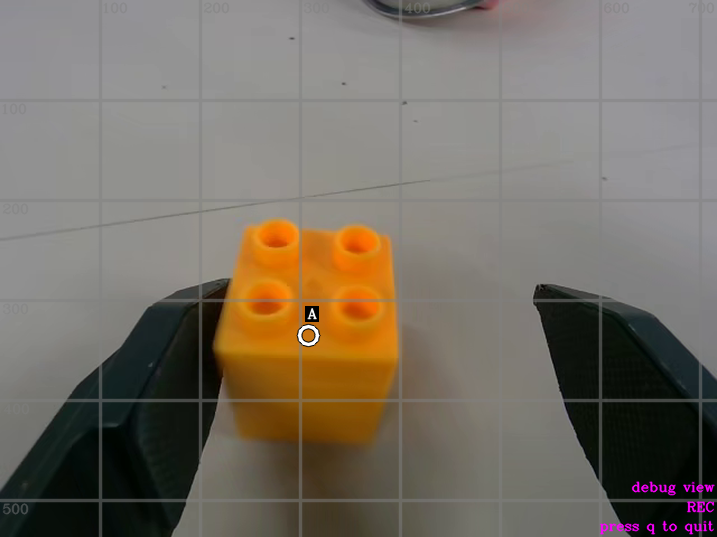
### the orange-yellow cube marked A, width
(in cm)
around 3.3 cm

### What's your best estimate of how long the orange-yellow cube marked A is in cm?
around 4.8 cm

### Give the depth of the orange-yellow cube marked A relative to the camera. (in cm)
around 8.1 cm

